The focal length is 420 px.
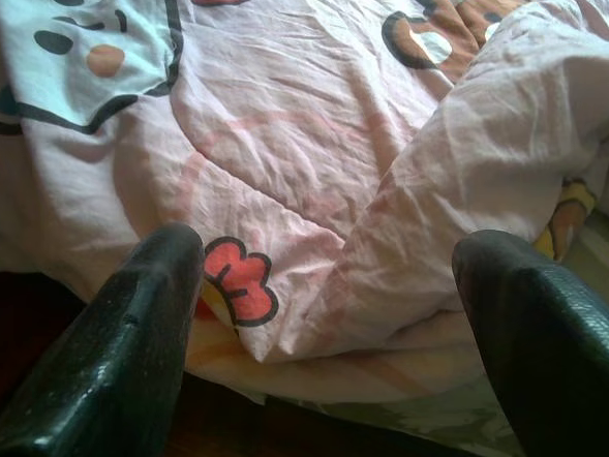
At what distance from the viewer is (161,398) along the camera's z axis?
7.1cm

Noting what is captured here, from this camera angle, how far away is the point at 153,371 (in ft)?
0.219

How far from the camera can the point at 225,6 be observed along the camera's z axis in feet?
1.153

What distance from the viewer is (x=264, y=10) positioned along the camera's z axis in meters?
0.354

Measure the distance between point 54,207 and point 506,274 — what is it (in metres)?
0.270

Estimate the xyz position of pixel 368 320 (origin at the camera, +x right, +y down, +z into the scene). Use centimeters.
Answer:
(3.3, 4.7, 21.7)

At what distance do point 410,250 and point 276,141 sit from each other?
126 millimetres

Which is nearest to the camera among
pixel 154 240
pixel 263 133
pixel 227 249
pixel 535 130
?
pixel 154 240

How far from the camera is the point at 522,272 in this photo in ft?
0.240

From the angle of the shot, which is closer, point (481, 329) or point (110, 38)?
point (481, 329)

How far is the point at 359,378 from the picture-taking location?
24.8cm

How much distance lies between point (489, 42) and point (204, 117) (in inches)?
7.80

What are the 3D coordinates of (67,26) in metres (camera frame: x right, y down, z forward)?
(-0.174, -0.149, 0.303)

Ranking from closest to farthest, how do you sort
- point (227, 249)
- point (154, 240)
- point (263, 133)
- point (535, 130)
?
point (154, 240) < point (535, 130) < point (227, 249) < point (263, 133)

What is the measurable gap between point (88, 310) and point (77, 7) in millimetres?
339

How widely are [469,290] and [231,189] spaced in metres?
0.192

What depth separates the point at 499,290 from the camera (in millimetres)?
80

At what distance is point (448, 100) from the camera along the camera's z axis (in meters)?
0.228

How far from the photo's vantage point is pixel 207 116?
0.288 metres

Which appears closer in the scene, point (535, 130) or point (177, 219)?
point (535, 130)

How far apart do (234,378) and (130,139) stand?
16.8 centimetres

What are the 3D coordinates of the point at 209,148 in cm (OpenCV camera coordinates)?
(-6.3, -5.3, 27.5)

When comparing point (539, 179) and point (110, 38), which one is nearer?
point (539, 179)
